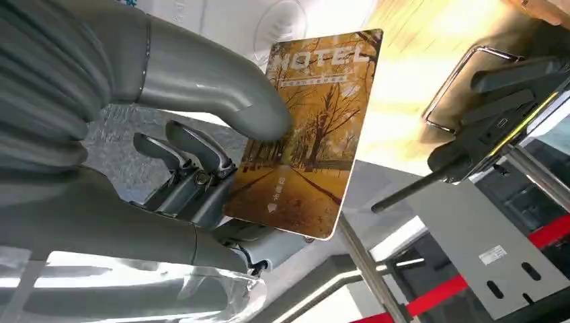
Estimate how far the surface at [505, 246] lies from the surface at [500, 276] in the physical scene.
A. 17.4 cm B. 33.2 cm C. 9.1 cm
C.

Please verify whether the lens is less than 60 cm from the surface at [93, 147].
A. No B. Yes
A.

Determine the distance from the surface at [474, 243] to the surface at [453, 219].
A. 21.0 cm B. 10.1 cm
B.

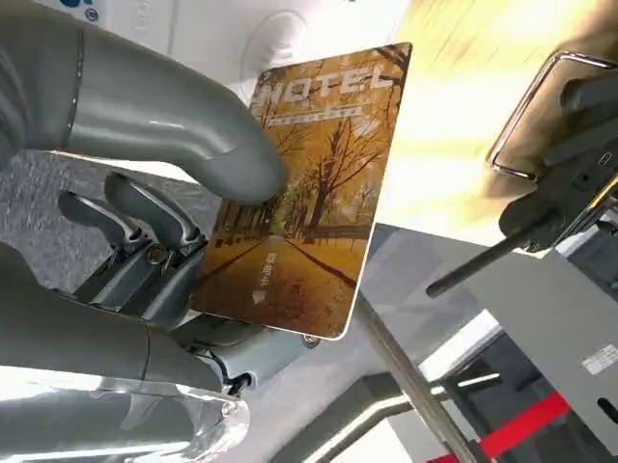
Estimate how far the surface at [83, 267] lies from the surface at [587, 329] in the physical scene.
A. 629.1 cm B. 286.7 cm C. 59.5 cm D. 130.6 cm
D.

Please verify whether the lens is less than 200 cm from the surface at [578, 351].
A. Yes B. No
A.

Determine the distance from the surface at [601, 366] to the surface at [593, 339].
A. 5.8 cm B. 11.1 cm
A.

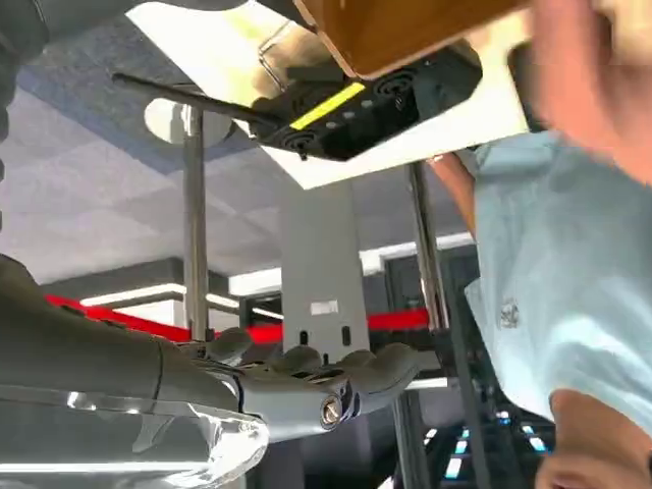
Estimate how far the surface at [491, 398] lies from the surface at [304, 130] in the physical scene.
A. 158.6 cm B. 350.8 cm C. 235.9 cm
B.

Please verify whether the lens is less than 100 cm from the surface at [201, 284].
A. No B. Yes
A.

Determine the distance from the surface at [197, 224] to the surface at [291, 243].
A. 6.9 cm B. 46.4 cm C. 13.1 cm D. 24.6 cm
B.

